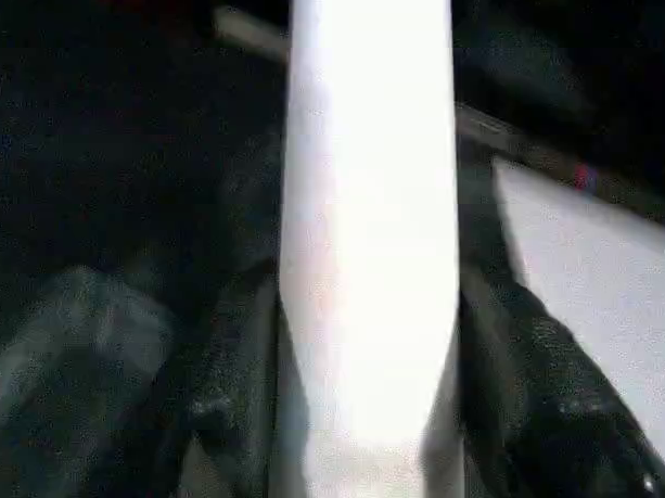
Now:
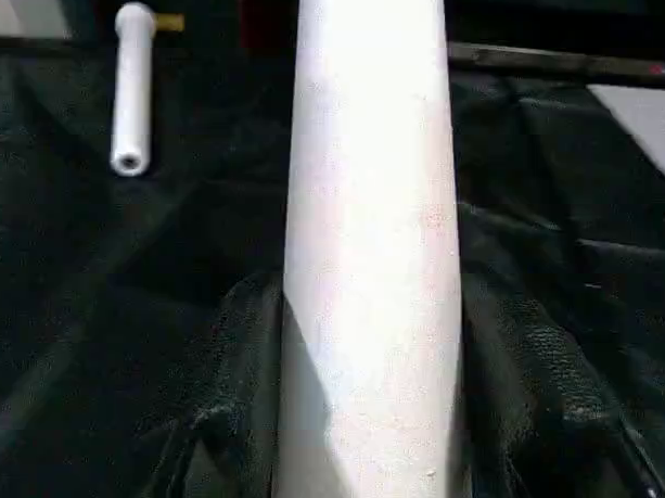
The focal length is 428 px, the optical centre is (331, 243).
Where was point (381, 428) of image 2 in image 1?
moved
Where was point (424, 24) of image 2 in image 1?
moved
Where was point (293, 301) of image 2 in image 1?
moved
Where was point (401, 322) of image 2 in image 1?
moved
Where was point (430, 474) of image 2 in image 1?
moved
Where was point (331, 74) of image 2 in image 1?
moved
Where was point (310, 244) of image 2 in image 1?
moved
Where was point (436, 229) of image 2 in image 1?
moved
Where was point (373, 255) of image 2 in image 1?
moved
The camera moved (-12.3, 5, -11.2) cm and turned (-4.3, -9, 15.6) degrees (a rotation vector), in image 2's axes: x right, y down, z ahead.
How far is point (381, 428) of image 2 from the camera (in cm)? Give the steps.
In image 1: it moved, so can't triangulate
Estimated depth ≈ 7.7 cm
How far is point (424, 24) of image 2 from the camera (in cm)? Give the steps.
In image 1: it moved, so can't triangulate
Estimated depth ≈ 10.1 cm
